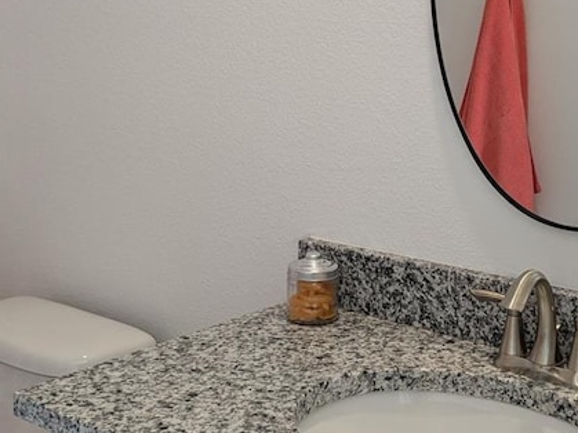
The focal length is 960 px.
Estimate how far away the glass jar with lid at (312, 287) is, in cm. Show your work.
Edge pixels: (312, 249), (312, 325)
Real span ≈ 10.2 cm
Apparent span = 325 - 249 = 76 px
Distance from the camera = focal length × real span / apparent span = 960 × 10.2 / 76 = 128.8 cm
